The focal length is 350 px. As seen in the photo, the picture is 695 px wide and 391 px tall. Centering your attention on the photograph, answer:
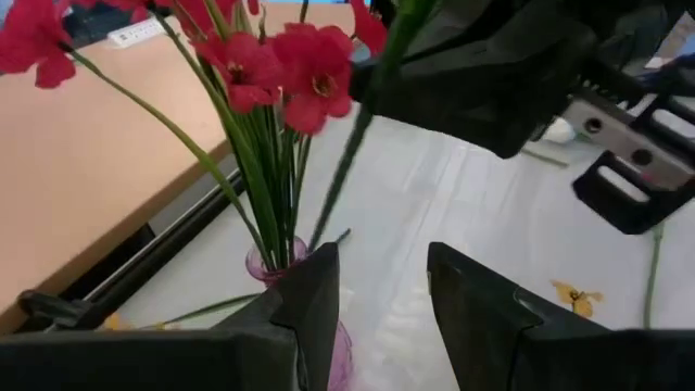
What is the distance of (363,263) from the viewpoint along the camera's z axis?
0.377m

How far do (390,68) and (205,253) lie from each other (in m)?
0.350

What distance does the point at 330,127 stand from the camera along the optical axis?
1.979 feet

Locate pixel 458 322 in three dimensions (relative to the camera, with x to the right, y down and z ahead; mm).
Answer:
(25, 29, 83)

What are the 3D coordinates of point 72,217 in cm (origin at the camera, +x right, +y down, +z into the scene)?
(-34.7, 2.4, 43.3)

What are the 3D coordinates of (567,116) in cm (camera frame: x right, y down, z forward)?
(9.1, -3.4, 14.6)

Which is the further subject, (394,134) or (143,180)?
(394,134)

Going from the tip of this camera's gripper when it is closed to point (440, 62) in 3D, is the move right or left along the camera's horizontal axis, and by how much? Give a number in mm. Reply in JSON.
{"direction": "right", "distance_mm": 24}

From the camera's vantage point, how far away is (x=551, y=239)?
0.380 metres

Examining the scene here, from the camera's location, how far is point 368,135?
0.577m

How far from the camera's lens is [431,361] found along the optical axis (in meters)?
0.293

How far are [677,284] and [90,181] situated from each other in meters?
0.699

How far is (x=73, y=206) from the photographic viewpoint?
45.0cm

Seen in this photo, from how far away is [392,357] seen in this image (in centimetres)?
29.8

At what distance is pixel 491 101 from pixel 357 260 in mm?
259

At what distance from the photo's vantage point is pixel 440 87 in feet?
0.452

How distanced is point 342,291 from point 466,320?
0.931 feet

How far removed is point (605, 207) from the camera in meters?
0.146

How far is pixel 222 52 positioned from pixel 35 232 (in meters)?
0.469

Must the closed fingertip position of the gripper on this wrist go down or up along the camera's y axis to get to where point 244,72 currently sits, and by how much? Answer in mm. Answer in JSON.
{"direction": "up", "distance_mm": 58}

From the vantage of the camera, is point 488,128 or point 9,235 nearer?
point 488,128

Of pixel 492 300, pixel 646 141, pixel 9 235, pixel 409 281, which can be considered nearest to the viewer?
pixel 492 300

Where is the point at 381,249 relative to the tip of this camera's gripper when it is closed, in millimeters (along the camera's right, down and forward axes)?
(24, 37, 281)

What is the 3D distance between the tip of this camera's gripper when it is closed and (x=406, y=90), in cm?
6.6

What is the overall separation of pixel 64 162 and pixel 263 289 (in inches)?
16.38

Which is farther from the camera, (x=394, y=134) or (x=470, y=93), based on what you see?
(x=394, y=134)

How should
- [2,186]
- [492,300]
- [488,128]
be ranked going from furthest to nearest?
[2,186]
[488,128]
[492,300]
